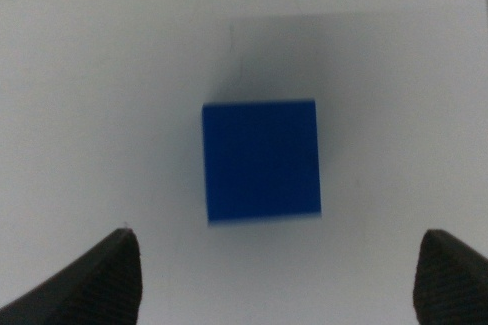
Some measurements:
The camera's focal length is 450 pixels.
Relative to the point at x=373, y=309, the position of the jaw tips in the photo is higher.
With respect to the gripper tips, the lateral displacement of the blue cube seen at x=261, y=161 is 0.3 centimetres to the left.
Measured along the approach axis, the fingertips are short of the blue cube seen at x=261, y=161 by 9.9 centimetres.
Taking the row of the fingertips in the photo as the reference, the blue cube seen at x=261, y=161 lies above it.
